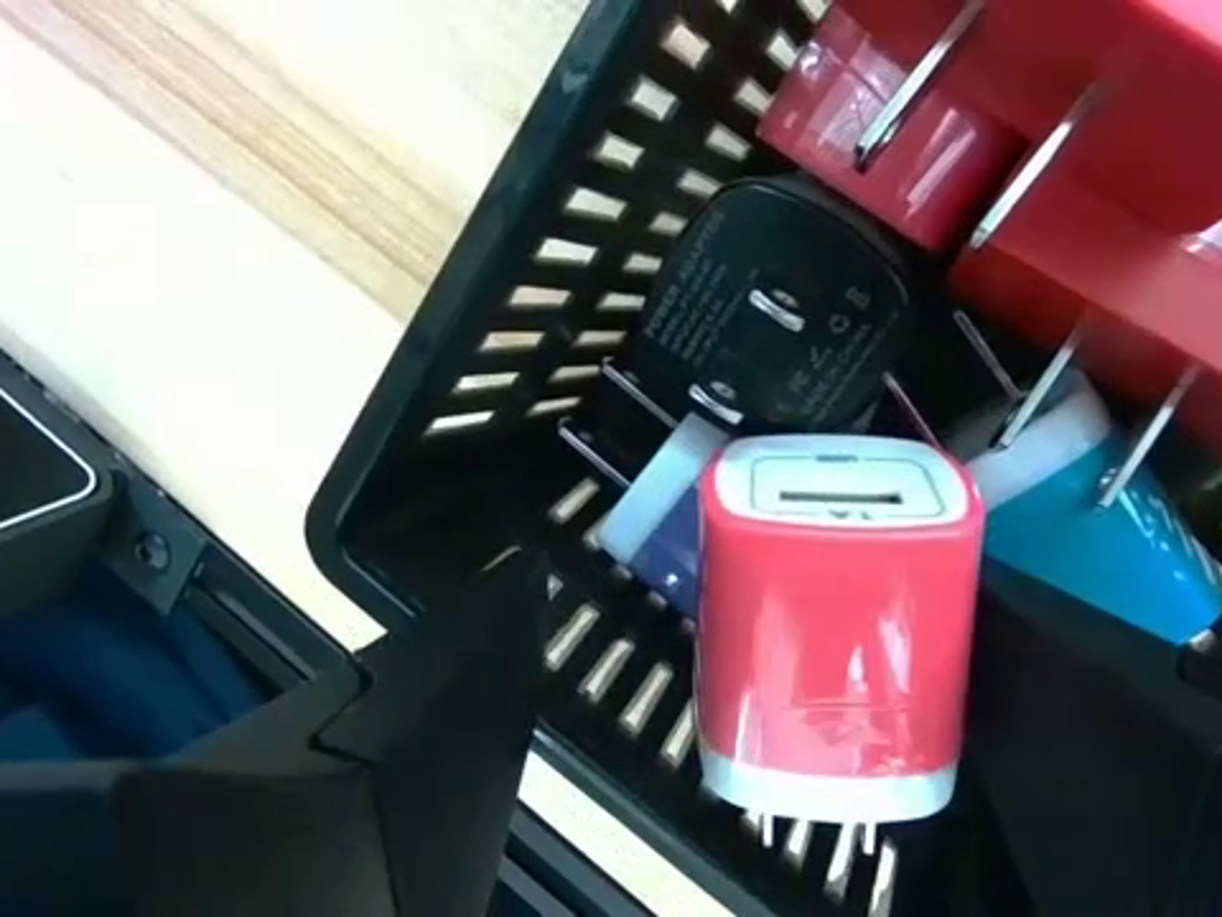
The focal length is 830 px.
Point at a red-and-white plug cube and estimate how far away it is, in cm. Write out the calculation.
Location: (841, 620)
Endpoints: (835, 822), (841, 435)
Size in the image = sqrt((841 - 835)^2 + (822 - 435)^2) = 387 px
True size: about 4.1 cm
Distance = focal length * true size / size in the image = 830 * 4.1 / 387 = 8.8 cm
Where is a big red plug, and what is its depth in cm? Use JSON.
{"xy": [1144, 177], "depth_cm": 8.0}
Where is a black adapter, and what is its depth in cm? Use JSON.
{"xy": [777, 322], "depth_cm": 10.4}
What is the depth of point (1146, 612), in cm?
10.3
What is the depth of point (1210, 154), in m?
0.070
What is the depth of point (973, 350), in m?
0.121
